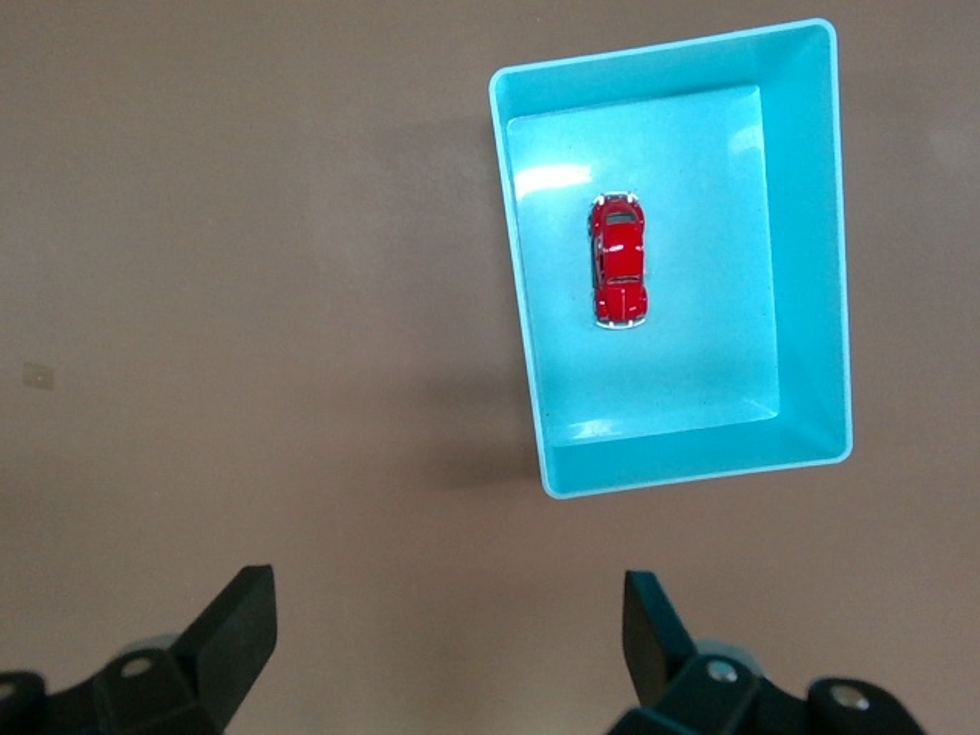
(1) alignment move for the car? (in m) Format: JSON Use signs: + is right and down.
Solution: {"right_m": 0.118, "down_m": -0.090}
(2) Along the tool's pointing axis, how far past the tip is the car? (in m) Format: JSON
Solution: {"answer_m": 0.345}
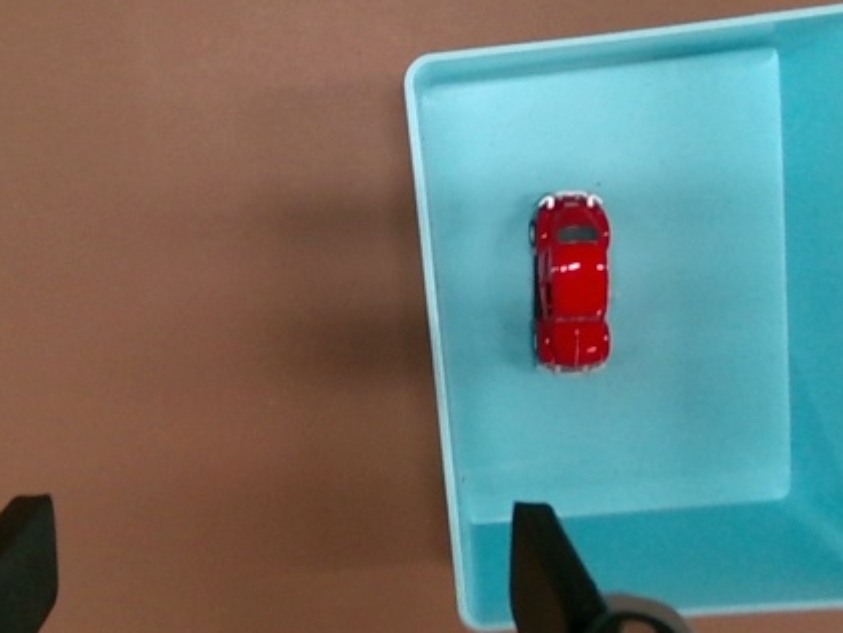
(3) alignment move for the car? (in m) Format: JSON Count right and down as positive.
Solution: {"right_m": 0.148, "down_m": -0.030}
(4) Along the tool's pointing axis, how far past the tip is the blue box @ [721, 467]? (in m) Format: JSON
Solution: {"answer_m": 0.330}
